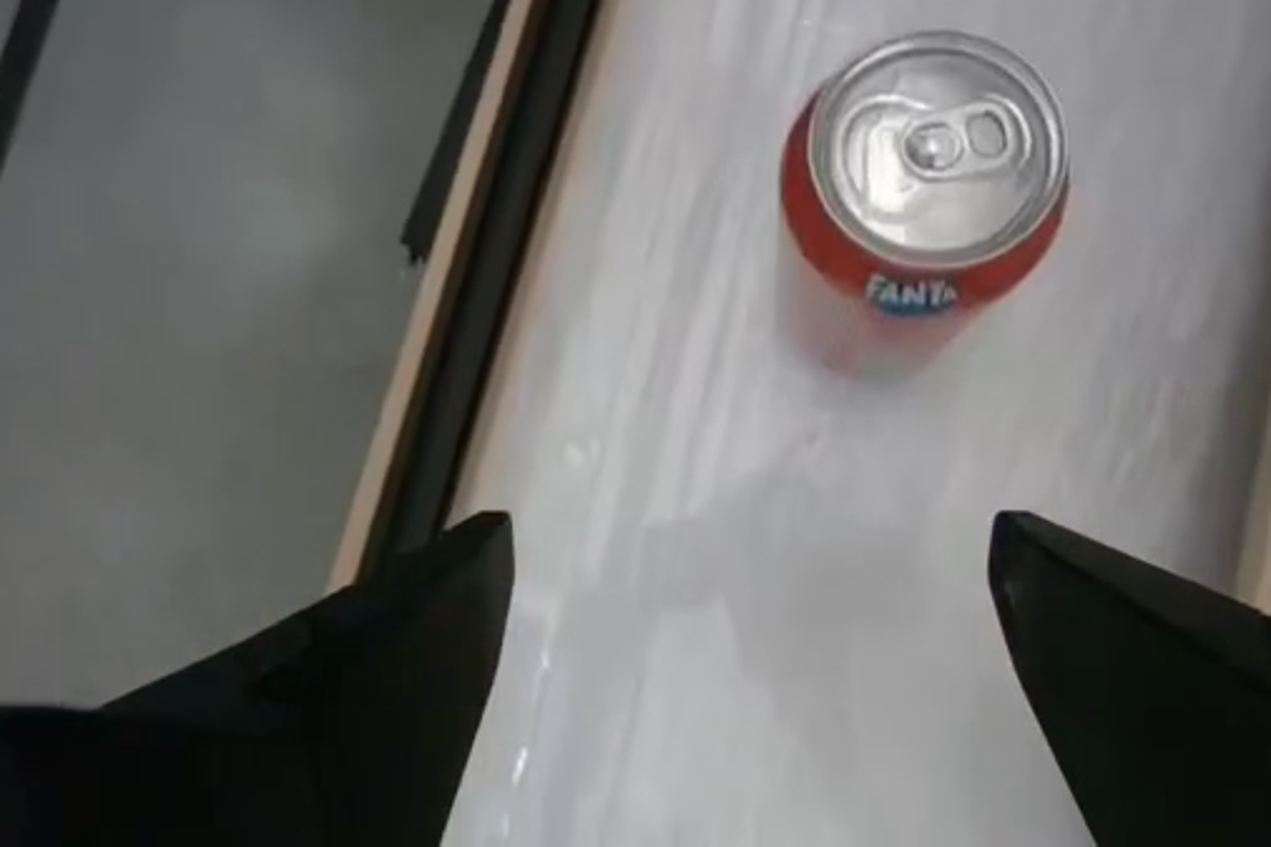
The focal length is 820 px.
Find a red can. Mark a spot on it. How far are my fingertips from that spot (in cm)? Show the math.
Where the fingertips would meet: pixel (745, 545), depth ≈ 11.0 cm
Red can: pixel (923, 164), depth ≈ 17.2 cm
Forward = object depth − fingertip depth = 17.2 − 11.0 = 6.2 cm
Right of the fingertips ≈ 4.3 cm
Down from the fingertips ≈ -7.0 cm
Distance = √(forward² + right² + down²) = √(6.2² + 4.3² + (-7.0)²) = 10.3 cm
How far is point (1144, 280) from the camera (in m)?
0.281
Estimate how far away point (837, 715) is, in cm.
27.5
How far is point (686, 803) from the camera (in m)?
0.277
